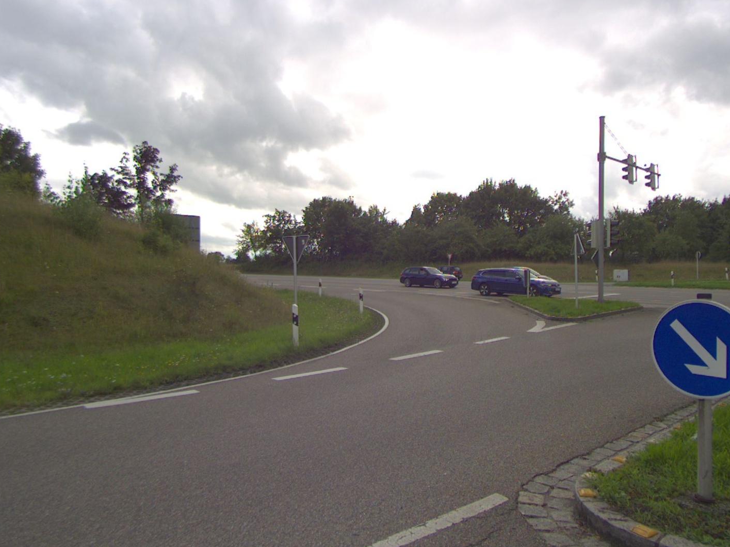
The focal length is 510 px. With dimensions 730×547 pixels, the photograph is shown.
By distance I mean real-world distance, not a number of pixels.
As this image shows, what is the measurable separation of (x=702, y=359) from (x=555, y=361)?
6.21 metres

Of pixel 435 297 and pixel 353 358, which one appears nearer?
pixel 353 358

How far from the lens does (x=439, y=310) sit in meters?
19.6

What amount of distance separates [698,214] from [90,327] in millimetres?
78458

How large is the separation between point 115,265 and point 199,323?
3.25 metres

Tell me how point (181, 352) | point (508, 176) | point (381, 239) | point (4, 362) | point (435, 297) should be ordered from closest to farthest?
point (4, 362), point (181, 352), point (435, 297), point (381, 239), point (508, 176)

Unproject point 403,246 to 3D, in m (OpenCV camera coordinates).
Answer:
(4.98, -3.39, 66.08)

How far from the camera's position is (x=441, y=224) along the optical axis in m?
64.4

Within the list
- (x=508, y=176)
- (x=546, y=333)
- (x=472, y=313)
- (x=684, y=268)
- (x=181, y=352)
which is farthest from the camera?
(x=508, y=176)

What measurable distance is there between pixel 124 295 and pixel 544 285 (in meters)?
19.8

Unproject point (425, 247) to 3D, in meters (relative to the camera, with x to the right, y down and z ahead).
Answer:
(7.65, -3.23, 64.46)

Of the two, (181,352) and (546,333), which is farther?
(546,333)

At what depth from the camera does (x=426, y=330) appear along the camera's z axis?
46.7ft

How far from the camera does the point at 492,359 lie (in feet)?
31.8

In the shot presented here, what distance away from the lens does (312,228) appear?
77638mm

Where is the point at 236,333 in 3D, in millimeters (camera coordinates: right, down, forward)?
(-3677, 1665, 14510)

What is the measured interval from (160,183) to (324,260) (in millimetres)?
43444

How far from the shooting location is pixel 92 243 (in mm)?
15564

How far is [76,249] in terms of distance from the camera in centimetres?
1466

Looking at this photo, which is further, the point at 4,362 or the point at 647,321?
the point at 4,362

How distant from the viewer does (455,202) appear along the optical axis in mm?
76648

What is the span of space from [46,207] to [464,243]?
51.3m

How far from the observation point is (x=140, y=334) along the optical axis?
1215 cm
